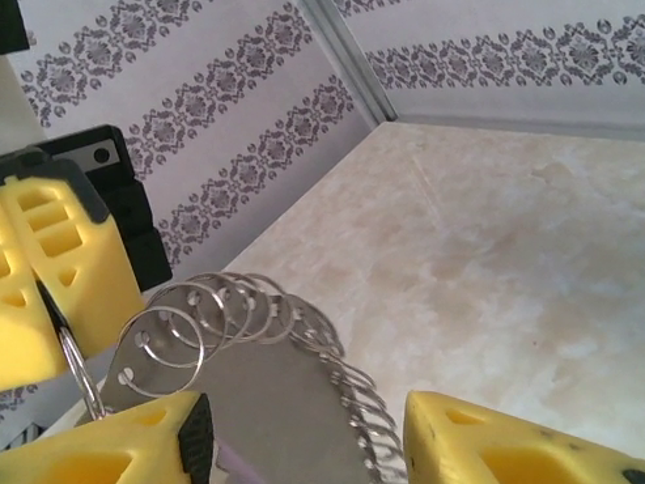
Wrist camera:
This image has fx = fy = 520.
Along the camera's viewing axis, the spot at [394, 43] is 73.3 cm out.
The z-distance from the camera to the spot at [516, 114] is 64.8 cm.
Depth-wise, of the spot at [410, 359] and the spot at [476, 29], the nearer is the spot at [410, 359].
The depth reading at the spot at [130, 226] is 20.3 cm.
